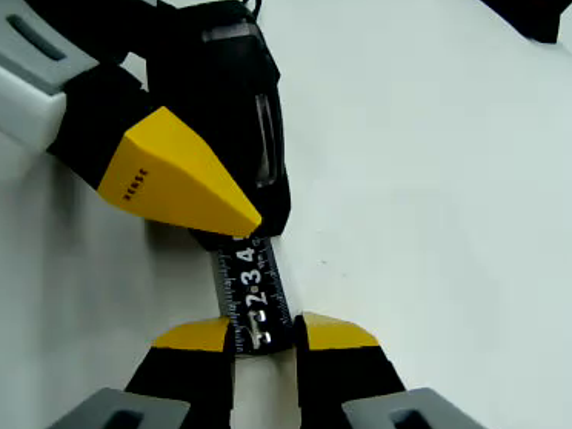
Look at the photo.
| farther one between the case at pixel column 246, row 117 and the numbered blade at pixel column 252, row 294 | The numbered blade |
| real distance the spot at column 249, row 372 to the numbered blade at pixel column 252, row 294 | 34 millimetres |
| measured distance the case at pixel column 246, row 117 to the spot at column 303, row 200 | 67 millimetres |
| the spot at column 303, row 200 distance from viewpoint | 159 millimetres |
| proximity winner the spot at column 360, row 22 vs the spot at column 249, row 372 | The spot at column 249, row 372 |
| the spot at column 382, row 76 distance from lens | 206 millimetres |
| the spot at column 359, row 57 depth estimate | 216 millimetres |
